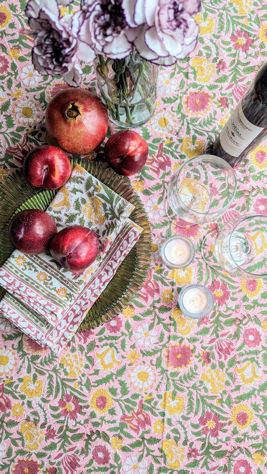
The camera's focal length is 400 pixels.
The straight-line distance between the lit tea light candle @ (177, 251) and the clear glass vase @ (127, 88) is 0.252m.
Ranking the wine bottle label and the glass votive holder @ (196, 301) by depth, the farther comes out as the glass votive holder.
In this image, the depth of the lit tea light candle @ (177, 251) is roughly 0.626m.
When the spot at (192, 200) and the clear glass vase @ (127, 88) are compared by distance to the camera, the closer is the clear glass vase @ (127, 88).
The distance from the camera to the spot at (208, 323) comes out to 0.618m.
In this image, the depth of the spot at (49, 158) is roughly 0.563m.
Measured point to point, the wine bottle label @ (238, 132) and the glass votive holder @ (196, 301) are 0.256m apart.
